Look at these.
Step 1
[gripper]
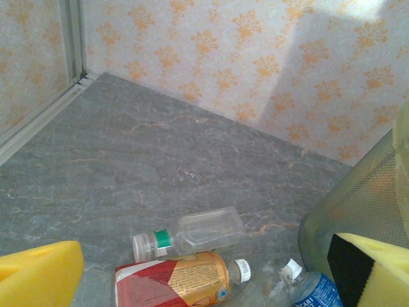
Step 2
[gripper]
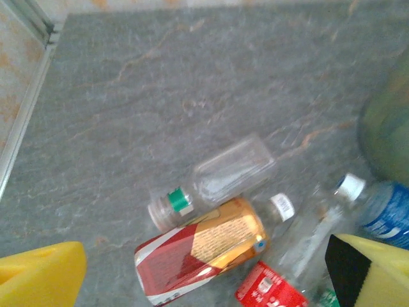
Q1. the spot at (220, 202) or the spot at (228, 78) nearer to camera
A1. spot at (220, 202)

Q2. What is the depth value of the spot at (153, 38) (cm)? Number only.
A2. 46.1

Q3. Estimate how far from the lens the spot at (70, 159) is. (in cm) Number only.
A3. 38.9

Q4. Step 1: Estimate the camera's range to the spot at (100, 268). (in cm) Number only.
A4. 34.3

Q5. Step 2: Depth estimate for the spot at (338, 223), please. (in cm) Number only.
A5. 27.2

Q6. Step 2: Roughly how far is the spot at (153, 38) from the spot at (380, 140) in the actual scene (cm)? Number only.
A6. 39.8

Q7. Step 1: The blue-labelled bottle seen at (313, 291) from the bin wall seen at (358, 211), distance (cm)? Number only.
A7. 12.7

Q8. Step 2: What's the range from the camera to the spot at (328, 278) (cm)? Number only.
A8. 27.4

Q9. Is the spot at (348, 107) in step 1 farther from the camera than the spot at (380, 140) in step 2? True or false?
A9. true

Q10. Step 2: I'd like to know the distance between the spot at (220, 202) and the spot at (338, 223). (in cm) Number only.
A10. 13.1

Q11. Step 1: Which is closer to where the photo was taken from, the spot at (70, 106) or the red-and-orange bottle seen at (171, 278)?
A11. red-and-orange bottle seen at (171, 278)

